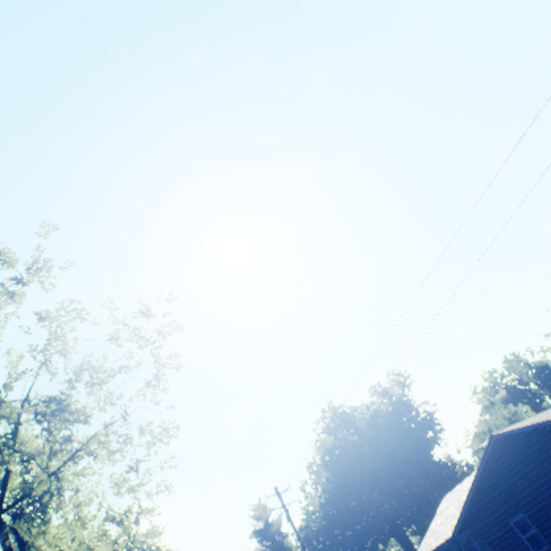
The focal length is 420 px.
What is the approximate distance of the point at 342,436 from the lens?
256ft

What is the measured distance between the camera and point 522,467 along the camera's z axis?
20615mm

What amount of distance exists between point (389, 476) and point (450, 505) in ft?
123

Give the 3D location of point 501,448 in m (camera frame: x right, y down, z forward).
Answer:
(11.32, 8.81, 21.43)

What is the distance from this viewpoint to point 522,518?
24042mm

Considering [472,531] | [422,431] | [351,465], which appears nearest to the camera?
[472,531]

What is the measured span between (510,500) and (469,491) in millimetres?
1907

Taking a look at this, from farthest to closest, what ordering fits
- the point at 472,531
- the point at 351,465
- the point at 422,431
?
the point at 351,465 → the point at 422,431 → the point at 472,531

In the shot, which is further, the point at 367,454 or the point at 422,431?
the point at 367,454

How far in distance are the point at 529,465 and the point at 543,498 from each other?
1449mm

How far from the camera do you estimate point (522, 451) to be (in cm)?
2057

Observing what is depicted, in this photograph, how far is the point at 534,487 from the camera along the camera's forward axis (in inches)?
795

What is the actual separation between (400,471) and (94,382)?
56457 millimetres

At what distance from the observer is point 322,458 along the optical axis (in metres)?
77.0

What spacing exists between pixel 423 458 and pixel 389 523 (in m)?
12.7

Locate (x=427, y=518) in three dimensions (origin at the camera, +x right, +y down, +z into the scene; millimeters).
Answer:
(23125, 37434, 64885)

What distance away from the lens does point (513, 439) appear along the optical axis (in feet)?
68.6

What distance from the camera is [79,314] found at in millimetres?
19700

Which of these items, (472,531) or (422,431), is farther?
(422,431)

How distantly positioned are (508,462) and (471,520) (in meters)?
4.46

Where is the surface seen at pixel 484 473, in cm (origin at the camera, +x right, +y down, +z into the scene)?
(1087, 1046, 2225)

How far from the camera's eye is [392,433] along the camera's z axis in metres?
73.6
